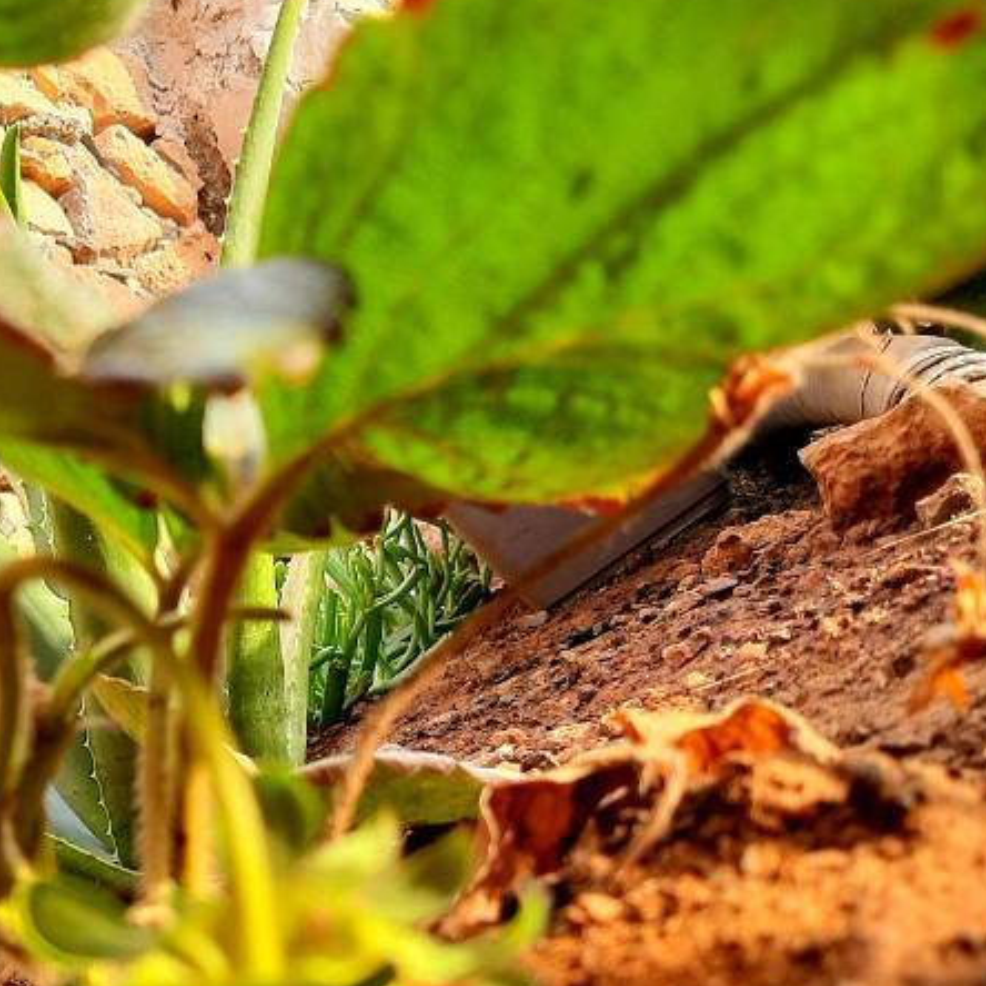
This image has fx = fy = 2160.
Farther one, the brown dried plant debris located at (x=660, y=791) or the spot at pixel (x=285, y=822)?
The brown dried plant debris located at (x=660, y=791) lies farther out.

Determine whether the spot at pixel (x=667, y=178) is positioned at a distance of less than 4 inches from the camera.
Nope

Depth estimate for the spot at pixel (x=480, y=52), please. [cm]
I'd estimate 14.2 centimetres.

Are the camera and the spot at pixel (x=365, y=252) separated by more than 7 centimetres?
Yep

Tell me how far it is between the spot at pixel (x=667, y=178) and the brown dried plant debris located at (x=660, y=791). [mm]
73 millimetres

